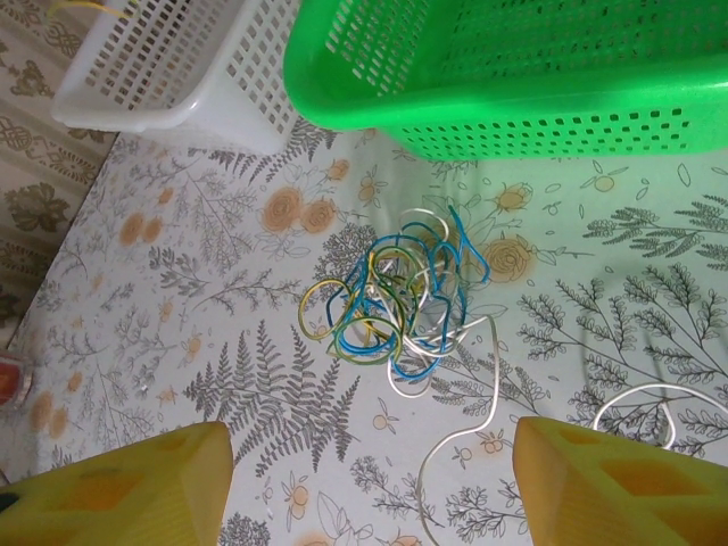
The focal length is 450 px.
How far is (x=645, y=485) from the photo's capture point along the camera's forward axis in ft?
0.236

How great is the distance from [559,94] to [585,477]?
134mm

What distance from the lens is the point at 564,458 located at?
0.072 metres

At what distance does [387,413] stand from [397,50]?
0.239 m

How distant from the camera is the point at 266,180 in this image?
0.382 m

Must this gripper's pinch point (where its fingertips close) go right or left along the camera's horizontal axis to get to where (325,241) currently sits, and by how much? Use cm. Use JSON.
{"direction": "left", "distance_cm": 3.1}

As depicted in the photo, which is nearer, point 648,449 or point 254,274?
point 648,449

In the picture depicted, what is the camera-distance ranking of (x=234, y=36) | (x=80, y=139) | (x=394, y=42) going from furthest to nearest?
1. (x=80, y=139)
2. (x=394, y=42)
3. (x=234, y=36)

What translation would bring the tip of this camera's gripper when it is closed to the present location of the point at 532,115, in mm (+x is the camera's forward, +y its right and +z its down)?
(68, 59, -93)

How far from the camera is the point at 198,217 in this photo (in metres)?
0.415

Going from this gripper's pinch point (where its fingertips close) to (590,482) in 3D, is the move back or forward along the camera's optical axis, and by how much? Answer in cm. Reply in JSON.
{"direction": "back", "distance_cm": 2.8}

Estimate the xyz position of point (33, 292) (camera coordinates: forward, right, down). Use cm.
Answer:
(59.9, -45.5, 2.8)

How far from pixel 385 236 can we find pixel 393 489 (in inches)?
6.00

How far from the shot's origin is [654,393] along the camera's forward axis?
0.628 feet

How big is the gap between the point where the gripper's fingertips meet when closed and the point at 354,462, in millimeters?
174

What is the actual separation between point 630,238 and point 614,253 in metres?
0.010

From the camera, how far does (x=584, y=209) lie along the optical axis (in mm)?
235

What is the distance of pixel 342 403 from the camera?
0.881 feet

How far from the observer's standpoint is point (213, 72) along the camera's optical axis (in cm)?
27.7

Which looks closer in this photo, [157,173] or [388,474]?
[388,474]

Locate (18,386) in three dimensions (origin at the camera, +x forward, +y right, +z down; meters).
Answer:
(0.460, -0.366, 0.119)

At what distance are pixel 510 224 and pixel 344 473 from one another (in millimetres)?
171

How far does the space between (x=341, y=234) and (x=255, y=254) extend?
0.083 m

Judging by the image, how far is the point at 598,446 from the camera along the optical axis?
0.247ft

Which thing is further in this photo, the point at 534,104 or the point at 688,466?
the point at 534,104

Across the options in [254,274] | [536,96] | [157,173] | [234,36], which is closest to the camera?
[536,96]

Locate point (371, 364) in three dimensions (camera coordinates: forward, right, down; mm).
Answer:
(267, 2, 55)
